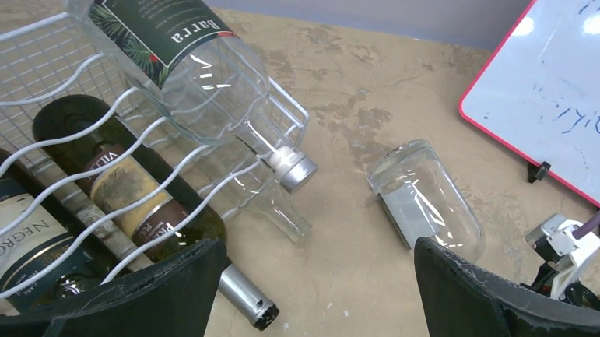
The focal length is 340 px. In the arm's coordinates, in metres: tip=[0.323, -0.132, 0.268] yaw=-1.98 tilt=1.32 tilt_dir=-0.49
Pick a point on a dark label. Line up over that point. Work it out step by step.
Dark label: at (156, 28)
Spot straight below the gripper: (266, 307)
Error right in the image ≈ -0.110 m
Error up in the image ≈ 0.168 m
Image right, in the arm's axes = (cos(yaw), sin(yaw)) = (cos(-1.98), sin(-1.98)) = (-0.398, -0.917)
Image up, in the arm's axes = (-sin(yaw), cos(yaw)) = (0.917, -0.398)
Move = error right × image right + error up × image up = -0.110 × (-0.398, -0.917) + 0.168 × (0.917, -0.398) = (0.198, 0.034) m
New position = tip + move = (0.323, -0.132) + (0.198, 0.034) = (0.521, -0.098) m
Length of the move = √(0.198² + 0.034²) = 0.201 m
Lined up before moving (within 0.02 m)? 0.201 ≥ 0.02, so no
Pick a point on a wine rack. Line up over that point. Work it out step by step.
Wine rack: at (54, 65)
Spot straight below the gripper: (266, 307)
Error right in the image ≈ -0.263 m
Error up in the image ≈ 0.255 m
Image right, in the arm's axes = (cos(yaw), sin(yaw)) = (cos(-1.98), sin(-1.98)) = (-0.398, -0.917)
Image up, in the arm's axes = (-sin(yaw), cos(yaw)) = (0.917, -0.398)
Move = error right × image right + error up × image up = -0.263 × (-0.398, -0.917) + 0.255 × (0.917, -0.398) = (0.339, 0.140) m
New position = tip + move = (0.323, -0.132) + (0.339, 0.140) = (0.662, 0.008) m
Length of the move = √(0.339² + 0.140²) = 0.367 m
Lined up before moving (within 0.02 m)? 0.367 ≥ 0.02, so no
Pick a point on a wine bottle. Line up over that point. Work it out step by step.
Wine bottle: at (122, 185)
Spot straight below the gripper: (266, 307)
Error right in the image ≈ -0.140 m
Error up in the image ≈ 0.095 m
Image right, in the arm's axes = (cos(yaw), sin(yaw)) = (cos(-1.98), sin(-1.98)) = (-0.398, -0.917)
Image up, in the arm's axes = (-sin(yaw), cos(yaw)) = (0.917, -0.398)
Move = error right × image right + error up × image up = -0.140 × (-0.398, -0.917) + 0.095 × (0.917, -0.398) = (0.143, 0.091) m
New position = tip + move = (0.323, -0.132) + (0.143, 0.091) = (0.466, -0.041) m
Length of the move = √(0.143² + 0.091²) = 0.169 m
Lined up before moving (within 0.02 m)? 0.169 ≥ 0.02, so no
